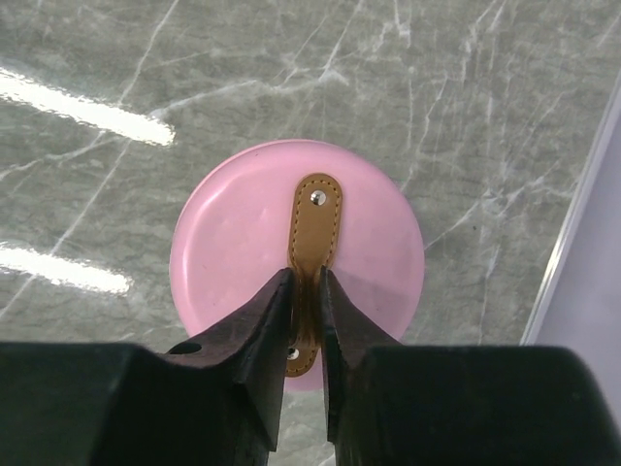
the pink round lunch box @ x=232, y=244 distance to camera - 14.6 cm
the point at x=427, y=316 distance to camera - 34.5 cm
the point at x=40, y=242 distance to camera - 28.2 cm
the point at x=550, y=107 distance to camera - 33.9 cm
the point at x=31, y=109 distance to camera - 27.0 cm
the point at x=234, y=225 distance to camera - 14.5 cm
